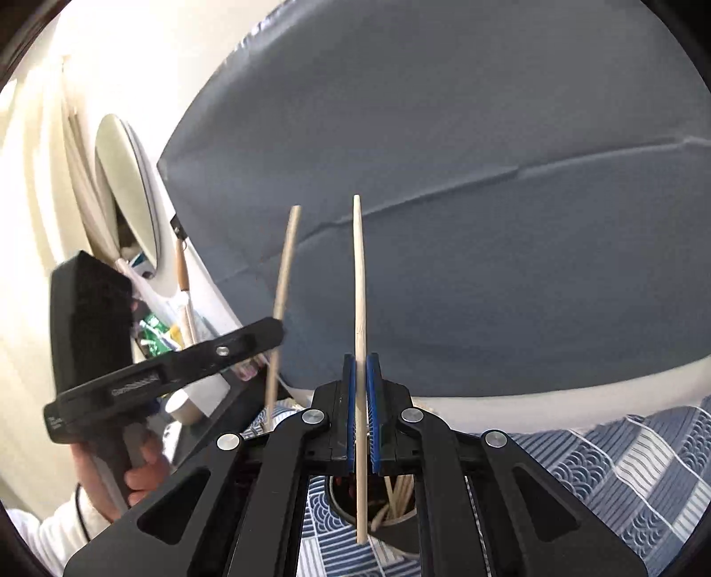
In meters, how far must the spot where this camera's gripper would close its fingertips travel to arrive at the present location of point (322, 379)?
0.436

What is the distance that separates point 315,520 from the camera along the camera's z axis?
0.292 m

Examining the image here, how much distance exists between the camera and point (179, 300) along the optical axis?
51.1 centimetres

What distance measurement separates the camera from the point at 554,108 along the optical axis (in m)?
0.142

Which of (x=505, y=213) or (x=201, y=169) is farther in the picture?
(x=201, y=169)

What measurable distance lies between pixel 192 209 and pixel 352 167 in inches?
14.22

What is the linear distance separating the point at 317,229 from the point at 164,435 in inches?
25.41

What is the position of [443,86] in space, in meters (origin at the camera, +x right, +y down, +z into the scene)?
(0.078, -0.185, 0.180)

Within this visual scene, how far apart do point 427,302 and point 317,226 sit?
16.1 centimetres

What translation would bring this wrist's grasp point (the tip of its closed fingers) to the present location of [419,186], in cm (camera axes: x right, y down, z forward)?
(6.2, -14.2, 11.7)

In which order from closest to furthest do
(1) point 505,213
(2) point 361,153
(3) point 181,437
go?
(1) point 505,213, (2) point 361,153, (3) point 181,437

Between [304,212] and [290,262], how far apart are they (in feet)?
0.249

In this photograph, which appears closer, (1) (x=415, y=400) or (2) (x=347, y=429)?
(2) (x=347, y=429)

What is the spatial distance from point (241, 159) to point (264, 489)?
0.386 metres

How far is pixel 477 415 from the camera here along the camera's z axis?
0.370 meters

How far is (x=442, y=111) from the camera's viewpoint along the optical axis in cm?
19.5

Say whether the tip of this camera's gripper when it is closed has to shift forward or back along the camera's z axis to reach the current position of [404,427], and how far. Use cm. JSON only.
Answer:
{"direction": "back", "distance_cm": 5.6}

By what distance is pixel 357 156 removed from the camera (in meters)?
0.256

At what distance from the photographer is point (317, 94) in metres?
0.232

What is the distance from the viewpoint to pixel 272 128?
278 mm

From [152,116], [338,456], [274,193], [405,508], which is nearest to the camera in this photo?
[338,456]

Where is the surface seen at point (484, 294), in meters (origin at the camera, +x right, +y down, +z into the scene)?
(0.142, 0.000, 0.275)

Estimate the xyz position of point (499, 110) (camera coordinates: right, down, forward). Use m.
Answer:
(0.125, -0.158, 0.170)

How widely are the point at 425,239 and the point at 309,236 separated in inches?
5.89

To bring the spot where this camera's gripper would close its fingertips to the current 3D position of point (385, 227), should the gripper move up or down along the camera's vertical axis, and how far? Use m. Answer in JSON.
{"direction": "up", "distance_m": 0.110}

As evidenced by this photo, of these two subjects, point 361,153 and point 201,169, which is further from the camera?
point 201,169

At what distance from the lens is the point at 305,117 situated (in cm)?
25.4
